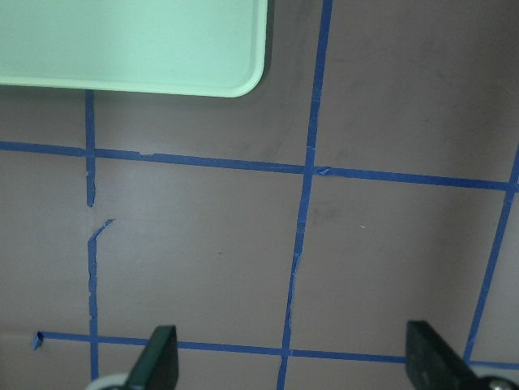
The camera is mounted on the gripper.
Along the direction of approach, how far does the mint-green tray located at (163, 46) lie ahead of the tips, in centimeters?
24.7 centimeters forward.
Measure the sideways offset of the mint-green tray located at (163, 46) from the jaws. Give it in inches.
My estimate is 4.5 inches left.
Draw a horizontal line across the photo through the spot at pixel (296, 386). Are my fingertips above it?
Yes.
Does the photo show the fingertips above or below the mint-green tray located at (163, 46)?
In the photo, the fingertips are below the mint-green tray located at (163, 46).
